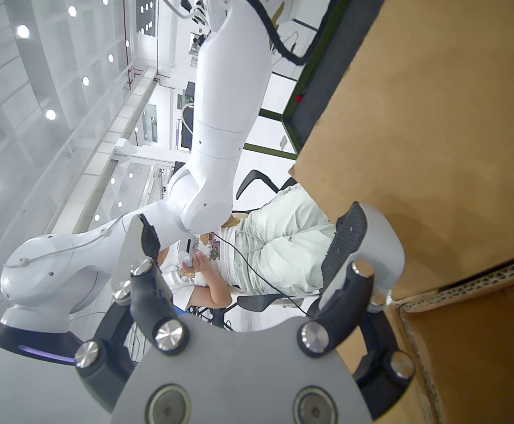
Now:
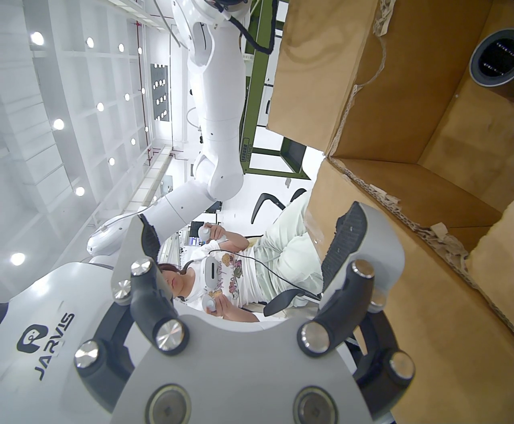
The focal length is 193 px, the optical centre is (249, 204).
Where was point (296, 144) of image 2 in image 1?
[304, 110]
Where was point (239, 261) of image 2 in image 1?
[217, 242]
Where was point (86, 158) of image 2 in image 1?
[55, 75]
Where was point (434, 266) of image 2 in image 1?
out of view
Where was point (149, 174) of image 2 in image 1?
[130, 100]
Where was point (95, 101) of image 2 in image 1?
[66, 4]
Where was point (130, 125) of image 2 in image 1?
[107, 37]
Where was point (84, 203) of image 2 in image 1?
[57, 129]
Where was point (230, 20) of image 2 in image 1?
out of view
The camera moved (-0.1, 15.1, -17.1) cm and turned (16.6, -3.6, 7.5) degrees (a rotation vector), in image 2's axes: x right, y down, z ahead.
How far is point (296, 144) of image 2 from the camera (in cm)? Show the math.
Same point in image 1: (304, 110)
Lens distortion: small
Without the rotation = (304, 110) rotated by (-16.6, 3.6, -7.5) degrees = (303, 165)
Parallax in y = 165 - 144 = 21 px
Pixels from centre = 165 - 204 = -39 px
Depth = (focal length * move down - pixels from centre * move ahead) / parallax = (193 * 15.1 - (-39) * (-17.1)) / 21 = (2914.3 - 666.9) / 21 = 2247.4 / 21 = 107.0 cm
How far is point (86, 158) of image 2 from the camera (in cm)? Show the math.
Same point in image 1: (55, 75)
Lens distortion: too large to triangulate
Depth ≈ 450.3 cm
